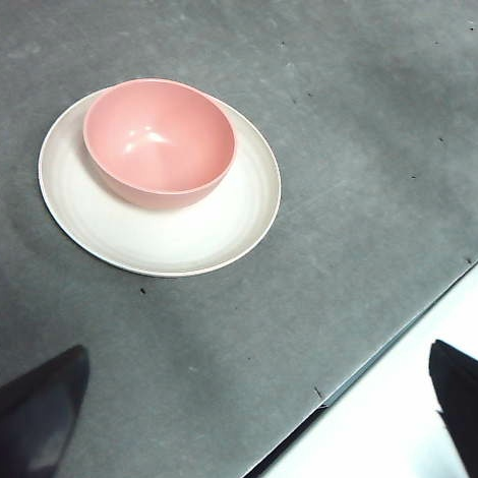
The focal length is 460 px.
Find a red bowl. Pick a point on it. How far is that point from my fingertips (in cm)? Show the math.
Where the fingertips would meet: at (264, 355), depth ~ 12.3 cm
Red bowl: at (159, 140), depth ~ 42.9 cm
Ahead = object depth - fingertip depth = 42.9 - 12.3 = 30.6 cm
Right of the fingertips ~ -9.5 cm
Down from the fingertips ~ -12.6 cm
Total distance = sqrt(ahead**2 + right**2 + down**2) = sqrt(30.6**2 + (-9.5)**2 + (-12.6)**2) = 34.4 cm
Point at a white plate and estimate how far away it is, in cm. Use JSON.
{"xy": [203, 239], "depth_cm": 39.6}
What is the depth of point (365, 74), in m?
0.571
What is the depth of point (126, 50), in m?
0.485
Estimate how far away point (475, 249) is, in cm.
47.8
